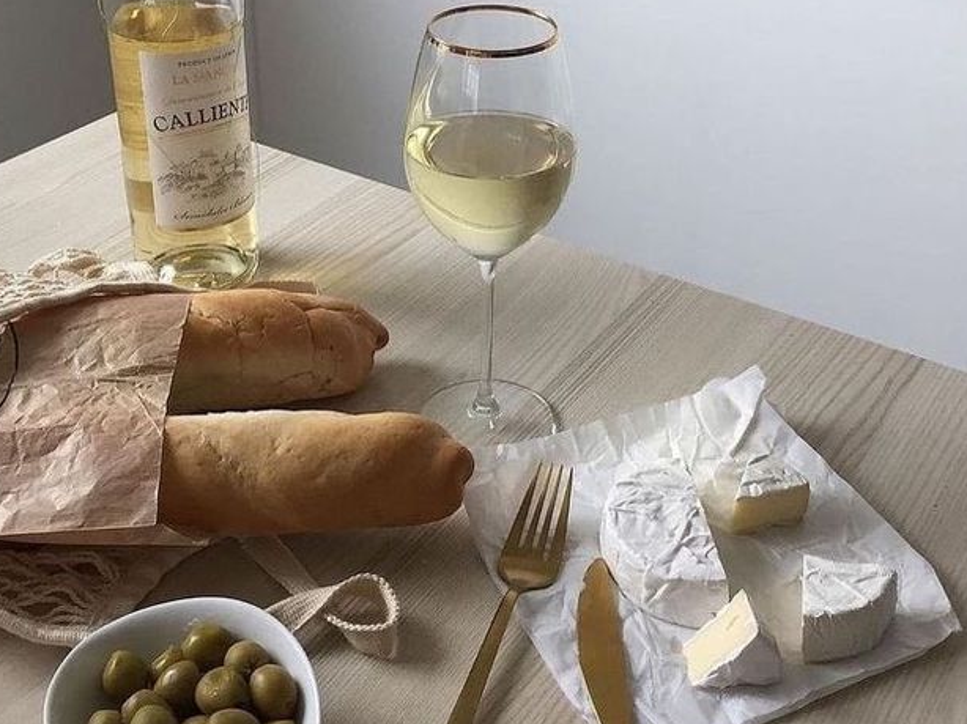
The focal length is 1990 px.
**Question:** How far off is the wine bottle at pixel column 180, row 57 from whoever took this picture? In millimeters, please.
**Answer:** I'd estimate 1024 mm.

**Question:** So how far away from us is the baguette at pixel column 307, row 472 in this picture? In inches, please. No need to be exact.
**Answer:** The baguette at pixel column 307, row 472 sits about 35 in away.

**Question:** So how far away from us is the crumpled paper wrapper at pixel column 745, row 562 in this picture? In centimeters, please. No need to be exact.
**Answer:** The crumpled paper wrapper at pixel column 745, row 562 sits about 91 cm away.

